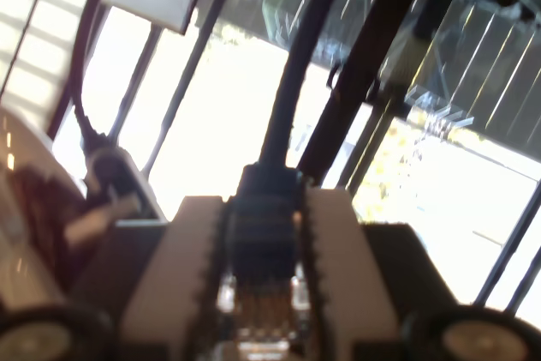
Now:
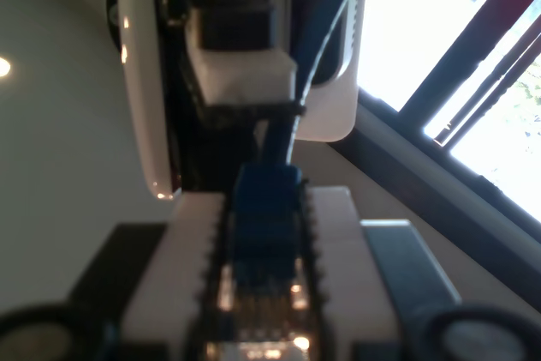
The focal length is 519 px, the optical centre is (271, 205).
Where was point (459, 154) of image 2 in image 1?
hidden
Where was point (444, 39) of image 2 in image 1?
hidden
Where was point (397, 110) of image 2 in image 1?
hidden
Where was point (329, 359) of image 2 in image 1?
on the gripper
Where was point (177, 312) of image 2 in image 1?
on the gripper
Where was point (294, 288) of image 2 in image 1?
moved
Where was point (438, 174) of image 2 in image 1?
hidden
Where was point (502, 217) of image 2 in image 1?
hidden
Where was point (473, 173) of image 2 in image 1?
hidden
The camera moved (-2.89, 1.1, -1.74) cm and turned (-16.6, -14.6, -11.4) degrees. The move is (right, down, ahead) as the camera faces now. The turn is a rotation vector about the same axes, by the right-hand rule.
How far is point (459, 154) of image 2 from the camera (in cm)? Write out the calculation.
Match in image 1: hidden, so can't triangulate
Estimated depth ≈ 243.8 cm
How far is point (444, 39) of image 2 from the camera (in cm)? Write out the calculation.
Match in image 1: hidden, so can't triangulate
Estimated depth ≈ 220.5 cm
